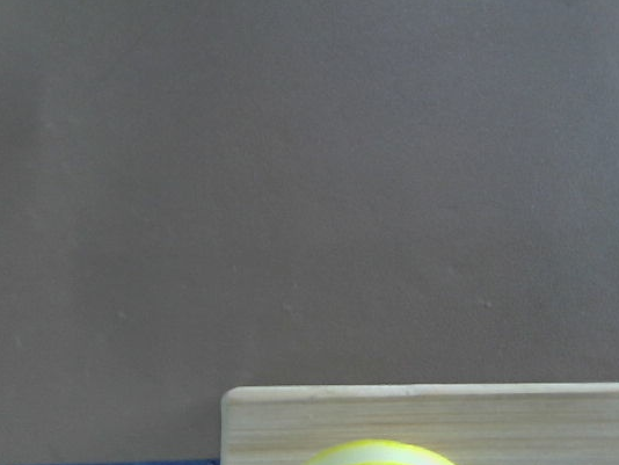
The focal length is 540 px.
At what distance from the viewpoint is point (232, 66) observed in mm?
231

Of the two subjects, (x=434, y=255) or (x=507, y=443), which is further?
(x=434, y=255)

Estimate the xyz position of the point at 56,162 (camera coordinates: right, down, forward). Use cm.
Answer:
(-10.7, -2.9, 23.1)

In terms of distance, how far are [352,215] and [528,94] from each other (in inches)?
3.40

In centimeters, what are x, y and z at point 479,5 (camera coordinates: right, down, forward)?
(7.2, -9.6, 22.4)

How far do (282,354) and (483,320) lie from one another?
0.255 ft

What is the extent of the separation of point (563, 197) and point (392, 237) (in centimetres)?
6.8

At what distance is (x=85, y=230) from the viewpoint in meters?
0.22

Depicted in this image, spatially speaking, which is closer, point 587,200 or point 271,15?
point 587,200

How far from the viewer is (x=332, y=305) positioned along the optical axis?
20.7cm

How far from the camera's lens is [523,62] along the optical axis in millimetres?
217

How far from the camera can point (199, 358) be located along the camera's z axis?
0.21 metres

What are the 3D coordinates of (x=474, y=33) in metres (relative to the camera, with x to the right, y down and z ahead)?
(0.069, -0.083, 0.222)

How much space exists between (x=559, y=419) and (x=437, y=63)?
0.470ft

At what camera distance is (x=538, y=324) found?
0.648 ft

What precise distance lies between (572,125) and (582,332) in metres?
0.08

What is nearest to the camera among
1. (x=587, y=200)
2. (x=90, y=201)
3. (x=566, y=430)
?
(x=566, y=430)

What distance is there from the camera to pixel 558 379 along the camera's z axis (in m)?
0.19

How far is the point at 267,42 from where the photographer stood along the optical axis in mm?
231

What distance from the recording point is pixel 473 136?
0.701 feet

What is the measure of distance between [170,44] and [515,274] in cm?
17.3

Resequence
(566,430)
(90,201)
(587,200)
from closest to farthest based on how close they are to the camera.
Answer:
1. (566,430)
2. (587,200)
3. (90,201)
